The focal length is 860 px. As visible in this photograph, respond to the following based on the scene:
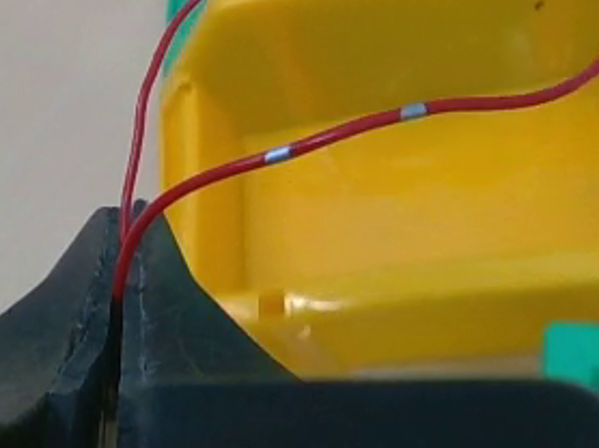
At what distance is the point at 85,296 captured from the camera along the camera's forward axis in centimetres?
9.9

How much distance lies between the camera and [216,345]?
0.087 meters

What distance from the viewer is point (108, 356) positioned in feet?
0.278

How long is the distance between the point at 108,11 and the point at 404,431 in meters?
0.406

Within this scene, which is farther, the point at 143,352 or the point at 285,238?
the point at 285,238

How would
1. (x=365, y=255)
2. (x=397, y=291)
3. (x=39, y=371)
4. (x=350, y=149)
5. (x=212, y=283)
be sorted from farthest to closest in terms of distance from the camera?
(x=350, y=149) > (x=365, y=255) > (x=212, y=283) > (x=397, y=291) > (x=39, y=371)

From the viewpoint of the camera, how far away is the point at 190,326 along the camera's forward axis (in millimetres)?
92

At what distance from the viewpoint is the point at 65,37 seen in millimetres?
410

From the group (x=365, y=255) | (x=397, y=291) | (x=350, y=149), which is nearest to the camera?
(x=397, y=291)

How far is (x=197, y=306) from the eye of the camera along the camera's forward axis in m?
0.099

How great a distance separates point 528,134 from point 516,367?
8.4cm

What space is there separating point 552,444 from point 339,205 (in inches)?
11.34

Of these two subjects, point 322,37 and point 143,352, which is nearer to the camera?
point 143,352

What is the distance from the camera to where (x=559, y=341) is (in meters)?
0.204

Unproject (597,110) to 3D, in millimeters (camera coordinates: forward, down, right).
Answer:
(315, -41, 103)

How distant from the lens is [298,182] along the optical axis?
33.2cm

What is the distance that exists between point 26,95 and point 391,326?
0.238 metres

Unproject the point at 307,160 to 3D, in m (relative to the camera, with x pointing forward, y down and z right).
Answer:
(0.335, -0.025, 0.002)

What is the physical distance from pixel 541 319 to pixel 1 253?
0.224 meters

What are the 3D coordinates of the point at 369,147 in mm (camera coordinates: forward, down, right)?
(331, -30, 26)

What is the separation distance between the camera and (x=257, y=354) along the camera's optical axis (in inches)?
3.42

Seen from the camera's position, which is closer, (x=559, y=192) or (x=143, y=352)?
(x=143, y=352)

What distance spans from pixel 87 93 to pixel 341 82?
13.4 cm
